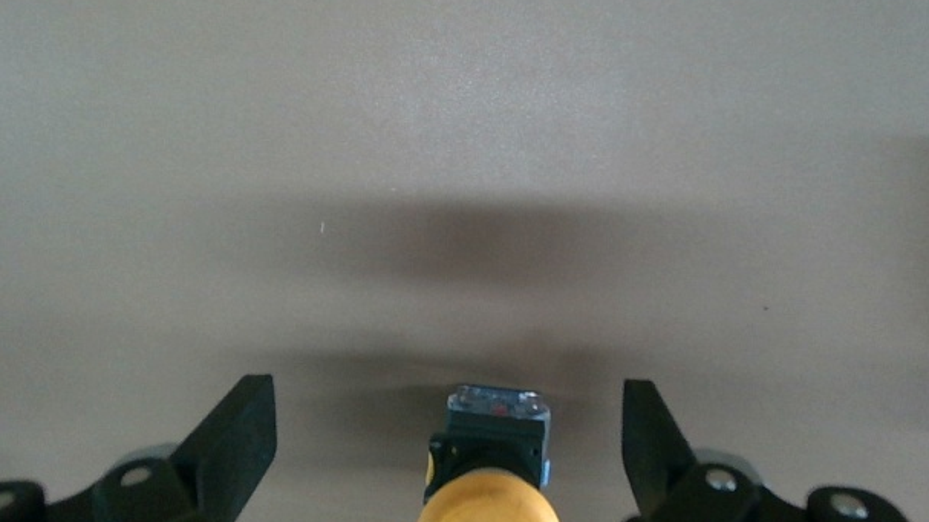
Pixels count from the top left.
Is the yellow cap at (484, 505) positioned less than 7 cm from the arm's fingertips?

yes

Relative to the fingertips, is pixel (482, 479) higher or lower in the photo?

lower

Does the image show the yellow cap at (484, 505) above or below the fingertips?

below

